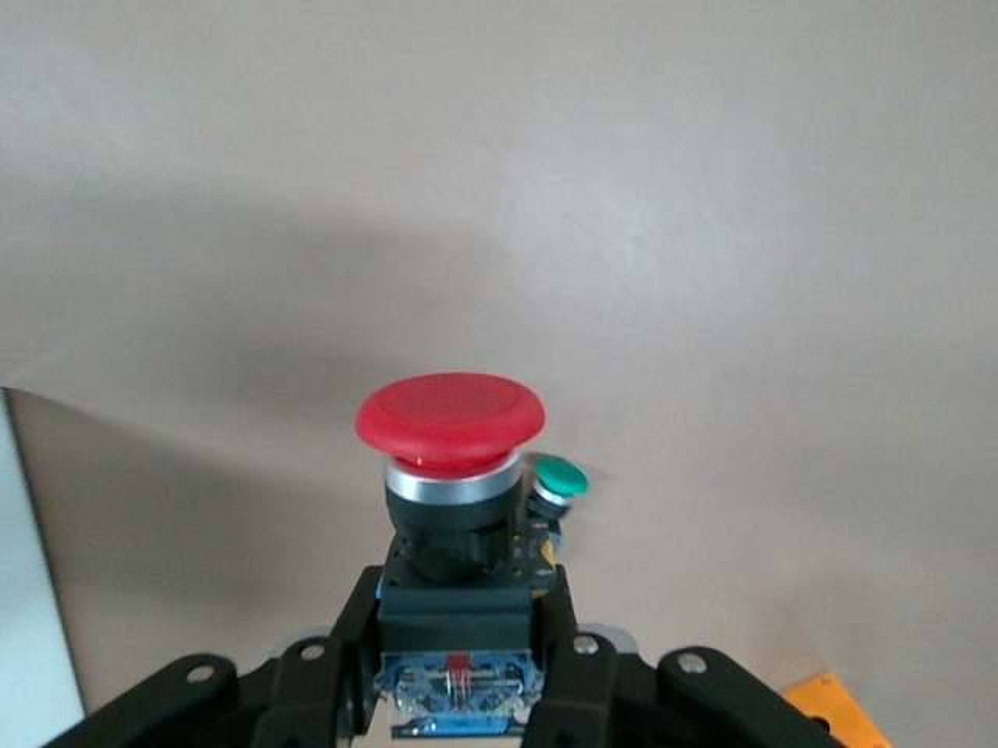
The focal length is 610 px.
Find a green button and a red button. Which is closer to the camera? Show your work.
Green button: pixel (559, 476), depth ≈ 40.1 cm
Red button: pixel (456, 424), depth ≈ 12.3 cm
Compare the depths: 12.3 < 40.1
Closer to the camera: red button
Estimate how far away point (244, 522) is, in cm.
42.9
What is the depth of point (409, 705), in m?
0.134
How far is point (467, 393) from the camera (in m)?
0.140
